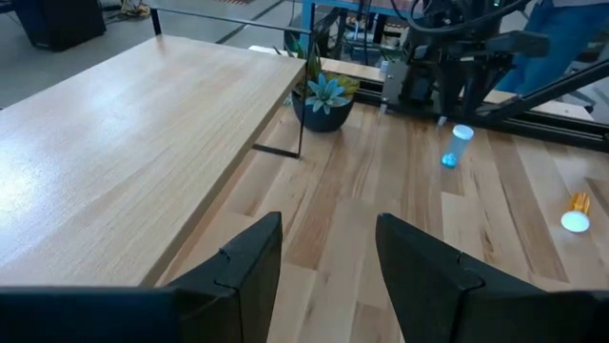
<question>quick check: pixel column 579, row 131 or pixel column 462, row 129 closer to cam?
1: pixel column 579, row 131
2: pixel column 462, row 129</question>
<answer>2</answer>
<question>Need depth of pixel column 133, row 33 from the camera.
1: 210 centimetres
2: 307 centimetres
3: 448 centimetres</question>
<answer>2</answer>
<question>Nearer to camera: pixel column 251, row 288, or pixel column 352, row 190?
1: pixel column 352, row 190
2: pixel column 251, row 288</question>
<answer>2</answer>
<question>camera to pixel column 545, row 264 distance pls
1: 195 centimetres
2: 62 centimetres
3: 35 centimetres
4: 110 centimetres</question>
<answer>3</answer>
